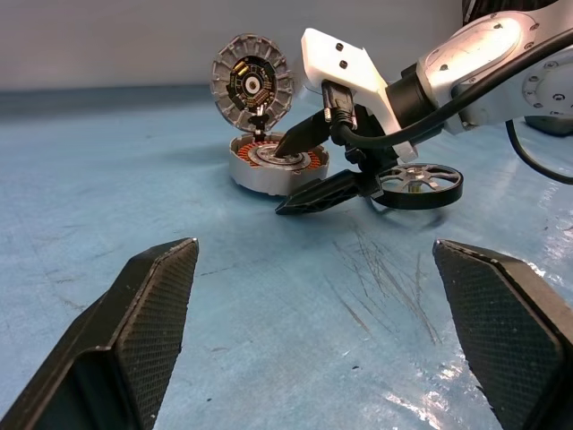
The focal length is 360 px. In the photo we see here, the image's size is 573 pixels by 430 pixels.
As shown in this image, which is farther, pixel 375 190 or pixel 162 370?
pixel 375 190

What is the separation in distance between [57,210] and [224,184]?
5.22 inches

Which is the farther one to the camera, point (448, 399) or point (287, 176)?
point (287, 176)

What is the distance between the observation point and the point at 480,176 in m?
0.422

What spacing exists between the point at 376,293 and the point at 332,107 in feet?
0.396

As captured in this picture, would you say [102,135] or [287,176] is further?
[102,135]

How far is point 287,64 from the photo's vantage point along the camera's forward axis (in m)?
0.366

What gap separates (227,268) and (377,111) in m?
0.140

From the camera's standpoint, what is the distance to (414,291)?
0.773 ft

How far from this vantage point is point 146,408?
2.78 inches

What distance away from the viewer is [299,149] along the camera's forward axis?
0.305 meters

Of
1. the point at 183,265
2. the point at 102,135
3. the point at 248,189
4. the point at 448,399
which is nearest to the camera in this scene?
the point at 183,265

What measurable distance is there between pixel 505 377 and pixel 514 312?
0.015 m

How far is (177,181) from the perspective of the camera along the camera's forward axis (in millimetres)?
319

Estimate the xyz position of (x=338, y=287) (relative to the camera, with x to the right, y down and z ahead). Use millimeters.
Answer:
(34, 45, 230)

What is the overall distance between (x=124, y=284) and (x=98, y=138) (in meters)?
0.357

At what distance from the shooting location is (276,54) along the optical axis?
0.354m

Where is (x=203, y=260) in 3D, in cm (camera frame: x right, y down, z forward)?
(-5.5, 2.8, 23.5)

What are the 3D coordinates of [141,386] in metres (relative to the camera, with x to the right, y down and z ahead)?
(-0.028, 0.033, 0.069)

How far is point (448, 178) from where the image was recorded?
0.326 meters

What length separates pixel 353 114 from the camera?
0.212 metres

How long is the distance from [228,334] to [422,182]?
0.726ft

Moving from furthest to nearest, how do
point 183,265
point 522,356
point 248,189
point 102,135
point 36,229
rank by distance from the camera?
point 102,135 → point 248,189 → point 36,229 → point 183,265 → point 522,356
